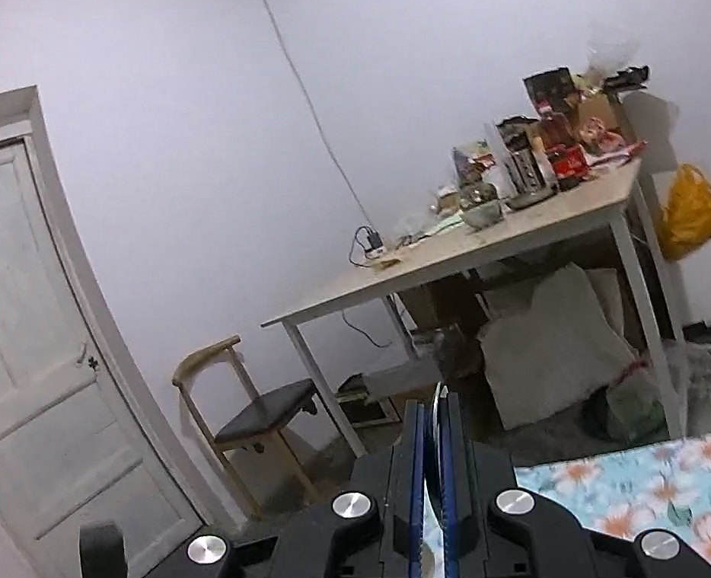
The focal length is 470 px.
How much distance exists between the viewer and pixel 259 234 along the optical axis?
2.317m

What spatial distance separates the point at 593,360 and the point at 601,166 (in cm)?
66.1

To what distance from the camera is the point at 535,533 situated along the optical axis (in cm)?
6.6

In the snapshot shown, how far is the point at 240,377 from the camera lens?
1.998 metres

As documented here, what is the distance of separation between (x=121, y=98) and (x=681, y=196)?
2517 millimetres

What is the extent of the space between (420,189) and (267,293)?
102.0 centimetres

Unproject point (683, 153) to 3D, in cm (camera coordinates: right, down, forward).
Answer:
(144.9, -63.2, 166.8)

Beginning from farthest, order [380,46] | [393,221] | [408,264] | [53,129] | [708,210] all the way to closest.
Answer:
[393,221] → [380,46] → [53,129] → [708,210] → [408,264]

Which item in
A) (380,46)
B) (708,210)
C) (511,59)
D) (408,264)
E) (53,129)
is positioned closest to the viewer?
(408,264)

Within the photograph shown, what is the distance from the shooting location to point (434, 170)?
2.473m

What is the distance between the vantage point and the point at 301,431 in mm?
2181

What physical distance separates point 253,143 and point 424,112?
0.936 m

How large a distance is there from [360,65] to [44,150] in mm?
1770

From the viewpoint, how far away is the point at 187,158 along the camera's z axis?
2.113m

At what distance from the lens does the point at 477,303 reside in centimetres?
233.6

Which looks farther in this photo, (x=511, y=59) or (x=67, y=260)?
(x=511, y=59)

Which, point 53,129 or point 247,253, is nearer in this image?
point 53,129

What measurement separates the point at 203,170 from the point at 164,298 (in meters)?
0.680

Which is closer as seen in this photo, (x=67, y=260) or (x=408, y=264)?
(x=408, y=264)

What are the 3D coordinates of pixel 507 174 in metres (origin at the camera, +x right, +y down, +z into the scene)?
(0.467, -0.361, 1.383)

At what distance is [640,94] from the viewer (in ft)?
5.598

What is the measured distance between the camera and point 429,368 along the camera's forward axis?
149.6 cm

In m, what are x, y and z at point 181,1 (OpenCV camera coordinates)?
(-1.097, -1.684, 2.272)
